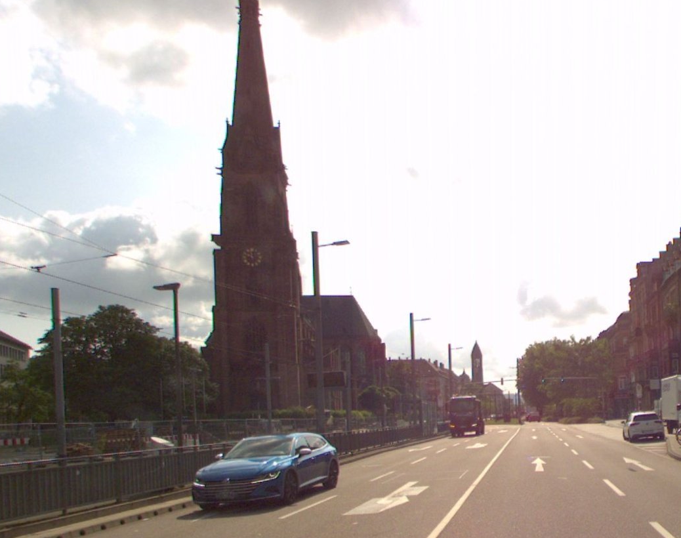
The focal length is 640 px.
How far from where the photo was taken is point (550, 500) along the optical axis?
34.8 ft

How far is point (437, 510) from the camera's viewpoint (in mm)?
10227

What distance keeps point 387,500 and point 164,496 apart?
16.4 ft

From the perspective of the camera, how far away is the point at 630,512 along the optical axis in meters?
8.65

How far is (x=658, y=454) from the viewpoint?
2104 centimetres

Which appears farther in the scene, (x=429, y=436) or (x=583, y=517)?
(x=429, y=436)

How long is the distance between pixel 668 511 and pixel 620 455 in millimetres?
14240

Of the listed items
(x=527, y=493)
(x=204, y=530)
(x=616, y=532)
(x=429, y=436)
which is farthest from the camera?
(x=429, y=436)

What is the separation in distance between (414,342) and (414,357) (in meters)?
1.15

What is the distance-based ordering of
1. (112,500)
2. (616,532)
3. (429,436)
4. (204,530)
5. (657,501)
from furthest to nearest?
(429,436), (112,500), (204,530), (657,501), (616,532)

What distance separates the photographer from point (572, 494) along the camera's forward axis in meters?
11.1

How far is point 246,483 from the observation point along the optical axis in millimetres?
13733

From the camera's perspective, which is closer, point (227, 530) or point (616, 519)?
point (616, 519)

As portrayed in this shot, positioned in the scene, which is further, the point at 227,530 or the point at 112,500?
the point at 112,500

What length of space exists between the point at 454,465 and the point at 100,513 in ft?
36.6

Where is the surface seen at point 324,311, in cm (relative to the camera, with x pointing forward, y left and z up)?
(2723, 49, -173)

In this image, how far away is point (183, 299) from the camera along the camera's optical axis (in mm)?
17747

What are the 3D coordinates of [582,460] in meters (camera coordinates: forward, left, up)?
(19.41, -7.86, -6.06)

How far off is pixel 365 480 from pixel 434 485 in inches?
138

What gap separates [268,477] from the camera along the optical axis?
45.5 feet

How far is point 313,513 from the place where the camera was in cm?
1140

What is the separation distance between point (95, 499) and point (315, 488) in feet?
13.5

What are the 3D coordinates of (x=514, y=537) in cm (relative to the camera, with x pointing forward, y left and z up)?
(756, -215, -335)
